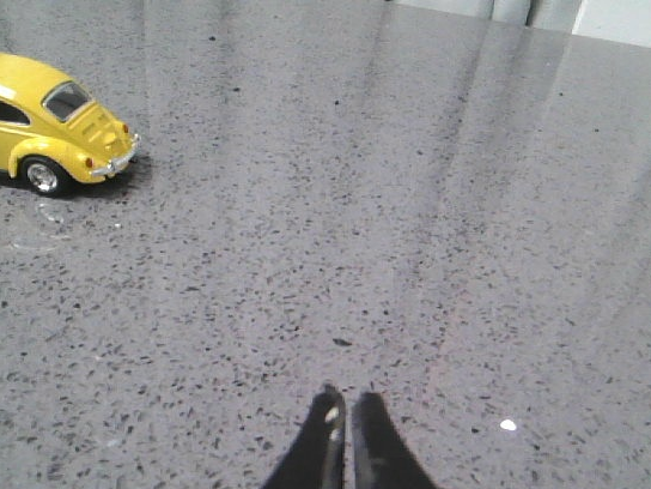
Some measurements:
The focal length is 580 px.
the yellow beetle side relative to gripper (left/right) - left
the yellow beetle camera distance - 23.7 cm
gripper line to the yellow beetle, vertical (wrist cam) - up 4.4 cm
